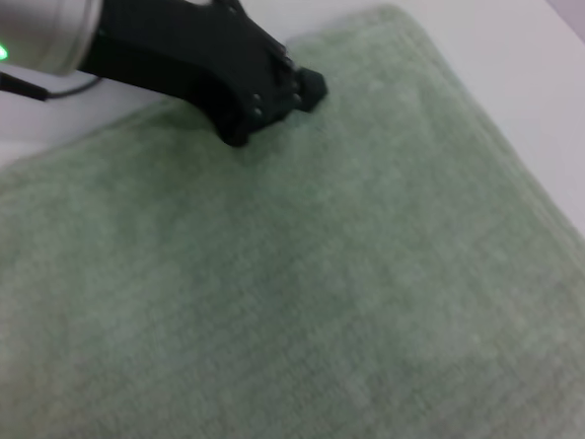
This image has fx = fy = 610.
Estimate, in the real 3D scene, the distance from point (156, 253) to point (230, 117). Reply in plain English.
A string stretched from point (156, 253) to point (230, 117) would measure 8.0 cm.

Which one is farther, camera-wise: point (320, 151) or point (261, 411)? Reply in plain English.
Seen from the camera, of point (320, 151) and point (261, 411) the further one is point (320, 151).

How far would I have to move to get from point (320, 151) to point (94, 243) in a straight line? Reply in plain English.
A straight line from point (320, 151) to point (94, 243) would be 13.2 cm long.

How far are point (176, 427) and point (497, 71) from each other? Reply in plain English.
The 3D distance between point (176, 427) and point (497, 71) comes to 28.6 cm.

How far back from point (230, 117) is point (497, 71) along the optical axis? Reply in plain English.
Relative to point (230, 117), point (497, 71) is further back by 7.5 cm.

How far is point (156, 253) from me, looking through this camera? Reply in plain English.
From where the picture was taken, point (156, 253) is about 31.0 cm away.

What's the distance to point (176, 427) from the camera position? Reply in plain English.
The camera sees point (176, 427) at a depth of 28.2 cm.

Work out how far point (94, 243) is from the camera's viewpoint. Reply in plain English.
In this image, the depth of point (94, 243) is roughly 30.6 cm.

